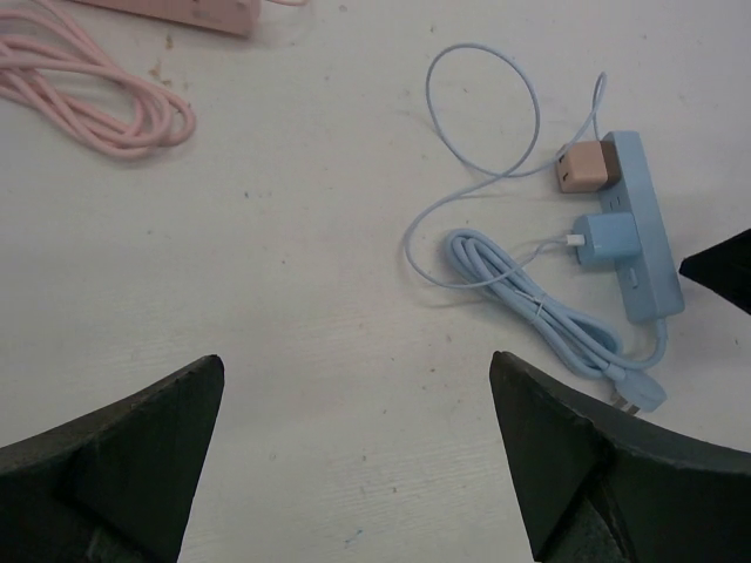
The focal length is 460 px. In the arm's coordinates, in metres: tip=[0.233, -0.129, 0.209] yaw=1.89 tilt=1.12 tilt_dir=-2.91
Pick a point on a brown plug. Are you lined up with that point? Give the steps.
Brown plug: at (588, 169)
Going straight down, the gripper lands at: (318, 390)
Offset right in the image ~ 0.225 m
Offset up in the image ~ 0.190 m
Image right, in the arm's axes = (cos(yaw), sin(yaw)) = (cos(1.89), sin(1.89)) = (-0.314, 0.949)
Image up, in the arm's axes = (-sin(yaw), cos(yaw)) = (-0.949, -0.314)
Move = offset right * image right + offset up * image up = 0.225 * (-0.314, 0.949) + 0.190 * (-0.949, -0.314) = (-0.251, 0.154) m
Target = tip + move = (0.233, -0.129) + (-0.251, 0.154) = (-0.018, 0.025) m
Distance to move = sqrt((-0.251)**2 + 0.154**2) = 0.294 m
Lined up (within 0.02 m)? 0.294 >= 0.02, so no
